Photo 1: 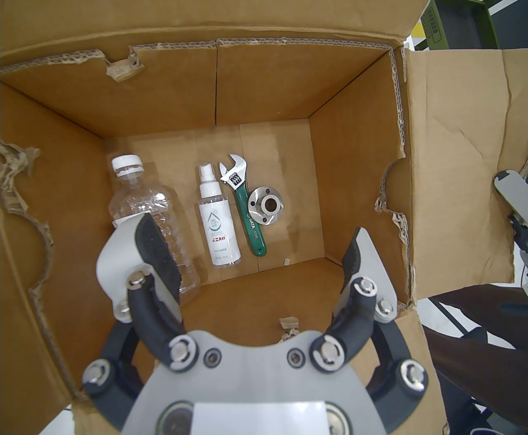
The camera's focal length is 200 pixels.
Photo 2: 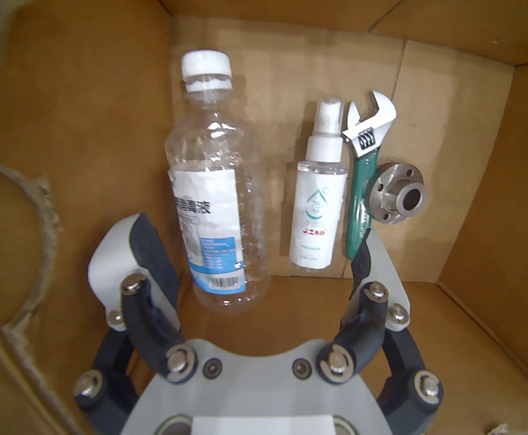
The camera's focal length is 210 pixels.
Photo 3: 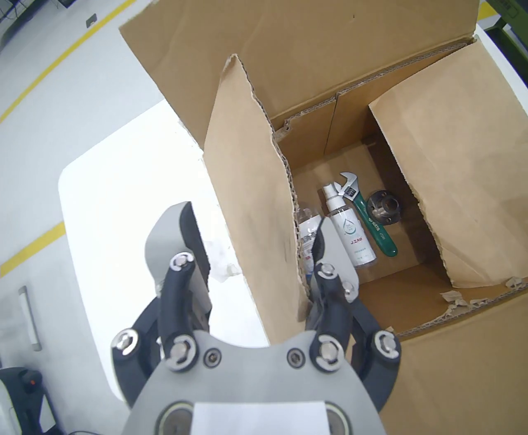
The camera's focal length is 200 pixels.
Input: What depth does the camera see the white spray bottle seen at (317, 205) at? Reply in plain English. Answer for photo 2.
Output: The distance from the camera to the white spray bottle seen at (317, 205) comes out to 6.9 in.
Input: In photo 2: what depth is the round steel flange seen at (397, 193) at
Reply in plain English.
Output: The round steel flange seen at (397, 193) appears at a camera distance of 7.0 in.
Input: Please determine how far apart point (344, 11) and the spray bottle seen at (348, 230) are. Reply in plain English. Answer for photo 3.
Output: Straight-line distance, point (344, 11) to the spray bottle seen at (348, 230): 9.6 in.
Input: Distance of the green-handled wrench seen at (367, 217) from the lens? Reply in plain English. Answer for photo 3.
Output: The green-handled wrench seen at (367, 217) is at a depth of 12.3 in.
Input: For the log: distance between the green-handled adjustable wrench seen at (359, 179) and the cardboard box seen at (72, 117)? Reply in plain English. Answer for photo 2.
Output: distance from the green-handled adjustable wrench seen at (359, 179) to the cardboard box seen at (72, 117) is roughly 7.9 in
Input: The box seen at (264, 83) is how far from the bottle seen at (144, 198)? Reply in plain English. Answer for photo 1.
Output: The direct distance between the bottle seen at (144, 198) and the box seen at (264, 83) works out to 7.0 in.
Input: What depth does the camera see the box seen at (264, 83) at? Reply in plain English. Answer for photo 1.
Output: The box seen at (264, 83) sits 7.4 in from the camera.
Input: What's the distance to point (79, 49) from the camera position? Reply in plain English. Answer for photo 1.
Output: The scene depth at point (79, 49) is 4.2 in.
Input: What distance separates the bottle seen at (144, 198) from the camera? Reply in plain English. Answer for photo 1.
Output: The z-distance from the camera to the bottle seen at (144, 198) is 8.7 in.
